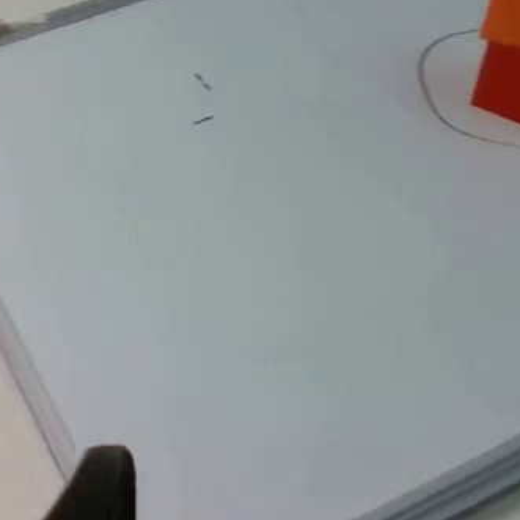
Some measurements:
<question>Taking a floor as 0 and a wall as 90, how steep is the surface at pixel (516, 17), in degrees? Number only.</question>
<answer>87</answer>
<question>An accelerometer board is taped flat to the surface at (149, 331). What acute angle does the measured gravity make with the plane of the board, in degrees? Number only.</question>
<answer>89</answer>
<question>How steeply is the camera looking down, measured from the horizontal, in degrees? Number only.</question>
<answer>50</answer>
